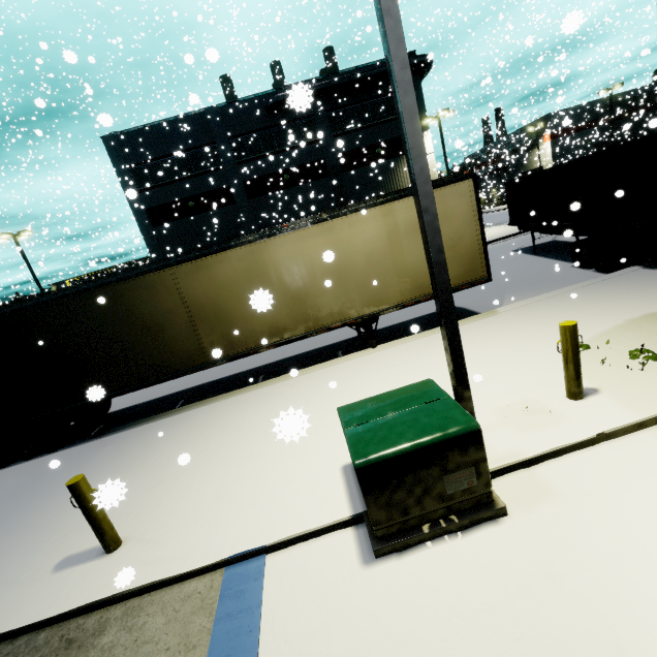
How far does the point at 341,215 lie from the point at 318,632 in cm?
739

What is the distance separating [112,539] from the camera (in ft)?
14.7

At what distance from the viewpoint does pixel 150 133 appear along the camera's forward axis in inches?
997

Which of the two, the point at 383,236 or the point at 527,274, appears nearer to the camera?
the point at 383,236

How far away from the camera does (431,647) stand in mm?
2669

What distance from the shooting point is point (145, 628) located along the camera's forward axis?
137 inches

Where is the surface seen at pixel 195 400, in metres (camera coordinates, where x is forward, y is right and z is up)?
(9.98, -4.01, -2.16)

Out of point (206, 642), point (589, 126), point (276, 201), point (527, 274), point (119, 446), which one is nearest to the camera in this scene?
point (206, 642)

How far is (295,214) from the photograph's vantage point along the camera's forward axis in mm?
27838

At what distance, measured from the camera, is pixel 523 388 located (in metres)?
5.41

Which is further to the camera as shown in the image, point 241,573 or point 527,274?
point 527,274

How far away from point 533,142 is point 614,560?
208 feet

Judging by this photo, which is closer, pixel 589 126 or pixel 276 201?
pixel 276 201

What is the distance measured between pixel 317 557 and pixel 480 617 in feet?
5.57

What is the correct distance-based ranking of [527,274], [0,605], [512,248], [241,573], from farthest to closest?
[512,248] > [527,274] > [0,605] > [241,573]

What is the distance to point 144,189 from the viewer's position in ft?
85.7

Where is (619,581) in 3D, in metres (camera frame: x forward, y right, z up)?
(2.74, 2.41, -2.09)

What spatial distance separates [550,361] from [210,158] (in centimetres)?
2812

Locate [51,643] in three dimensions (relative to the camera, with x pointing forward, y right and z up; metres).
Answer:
(3.62, -3.05, -3.45)

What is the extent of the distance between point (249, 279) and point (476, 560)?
683 centimetres

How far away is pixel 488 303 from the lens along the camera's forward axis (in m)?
10.9

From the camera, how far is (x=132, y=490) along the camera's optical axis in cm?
580

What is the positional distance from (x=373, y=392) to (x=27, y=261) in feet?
102
